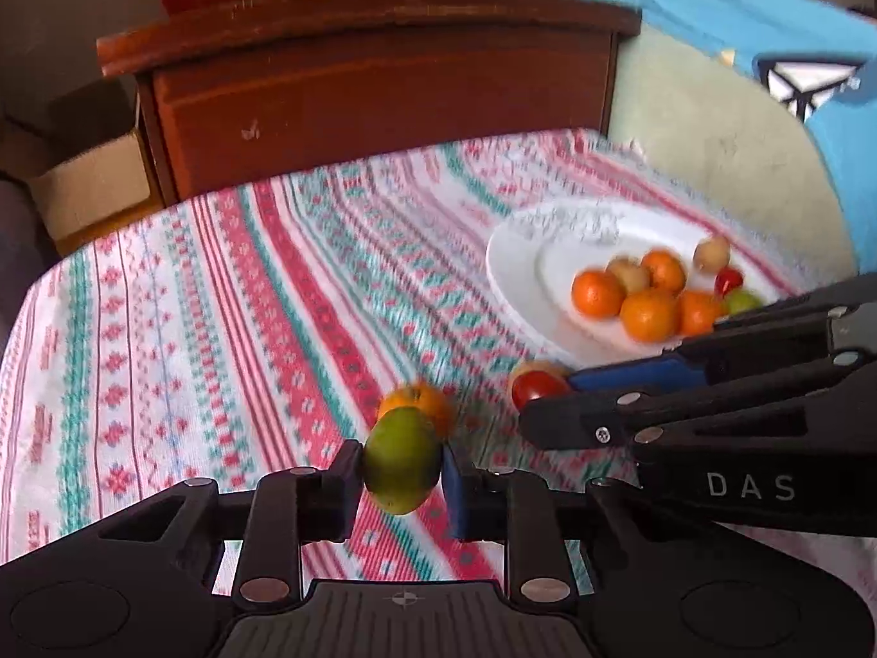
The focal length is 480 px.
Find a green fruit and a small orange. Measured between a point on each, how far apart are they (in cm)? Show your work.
Green fruit: pixel (403, 449), depth ≈ 14.7 cm
Small orange: pixel (596, 293), depth ≈ 25.1 cm
Gap across the image ≈ 12.1 cm
Depth gap = 25.1 − 14.7 = 10.4 cm
Straight-line distance = √(gap across the image² + depth gap²) = √(12.1² + 10.4²) = 16.0 cm
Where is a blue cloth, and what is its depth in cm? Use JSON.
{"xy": [750, 23], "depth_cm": 28.1}
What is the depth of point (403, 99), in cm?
36.7
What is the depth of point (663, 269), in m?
0.263
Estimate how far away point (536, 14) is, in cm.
34.6
